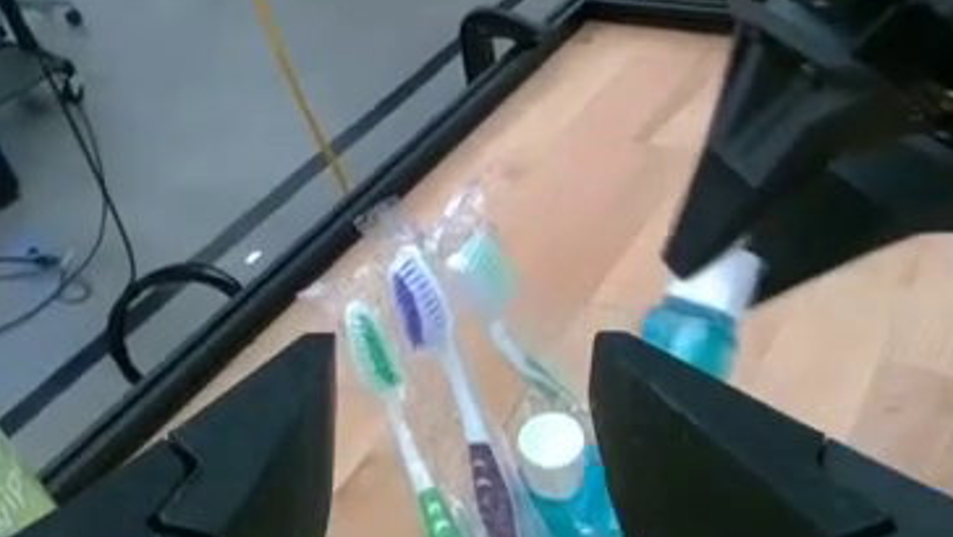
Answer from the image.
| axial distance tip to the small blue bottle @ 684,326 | 0.119 m |
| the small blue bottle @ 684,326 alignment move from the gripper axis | 0.076 m right / 0.057 m down |
